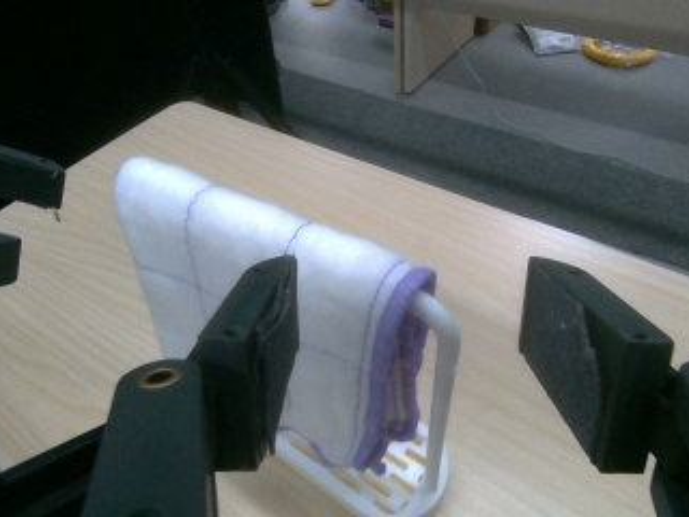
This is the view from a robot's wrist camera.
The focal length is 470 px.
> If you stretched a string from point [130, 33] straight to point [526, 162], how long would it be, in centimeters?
118.1cm
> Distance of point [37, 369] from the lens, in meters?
0.372m
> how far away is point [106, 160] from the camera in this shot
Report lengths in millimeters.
554mm
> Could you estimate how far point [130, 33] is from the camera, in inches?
48.8in
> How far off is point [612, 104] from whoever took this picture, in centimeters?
160.8cm
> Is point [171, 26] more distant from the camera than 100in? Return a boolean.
false
